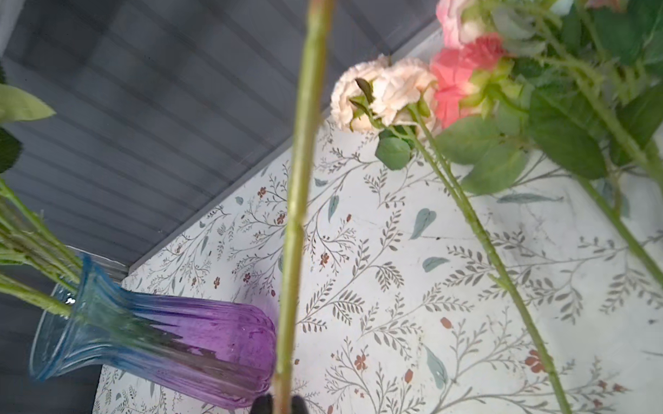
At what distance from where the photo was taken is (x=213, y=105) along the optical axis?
0.523m

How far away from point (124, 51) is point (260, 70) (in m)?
0.176

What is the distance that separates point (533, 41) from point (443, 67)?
7.5 centimetres

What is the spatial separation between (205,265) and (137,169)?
205 mm

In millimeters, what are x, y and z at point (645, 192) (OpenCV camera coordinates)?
(195, -8, 261)

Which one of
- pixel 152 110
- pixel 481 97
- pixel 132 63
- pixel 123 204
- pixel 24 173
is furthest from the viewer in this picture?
pixel 123 204

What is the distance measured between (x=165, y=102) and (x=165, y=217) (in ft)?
0.950

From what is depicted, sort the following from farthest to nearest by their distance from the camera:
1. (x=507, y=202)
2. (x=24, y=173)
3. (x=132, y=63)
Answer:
(x=24, y=173), (x=132, y=63), (x=507, y=202)

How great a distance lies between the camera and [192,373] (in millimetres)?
332

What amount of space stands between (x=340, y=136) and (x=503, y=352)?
295 millimetres

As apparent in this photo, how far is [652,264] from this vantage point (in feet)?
0.802

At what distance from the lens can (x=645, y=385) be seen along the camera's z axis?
0.741 ft

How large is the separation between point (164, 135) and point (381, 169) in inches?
14.10

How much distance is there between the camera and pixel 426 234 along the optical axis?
34.7cm

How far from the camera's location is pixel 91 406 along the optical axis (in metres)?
0.701

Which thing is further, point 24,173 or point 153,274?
point 153,274

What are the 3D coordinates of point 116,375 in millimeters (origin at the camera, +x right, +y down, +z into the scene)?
(-413, 303, 644)

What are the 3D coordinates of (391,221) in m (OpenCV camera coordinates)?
(0.057, 0.013, 0.377)

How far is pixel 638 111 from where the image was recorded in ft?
0.823

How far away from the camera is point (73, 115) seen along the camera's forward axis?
19.57 inches

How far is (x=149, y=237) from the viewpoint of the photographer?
0.769m

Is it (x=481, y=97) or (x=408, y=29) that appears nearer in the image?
(x=481, y=97)

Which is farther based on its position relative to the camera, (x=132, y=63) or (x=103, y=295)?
(x=132, y=63)
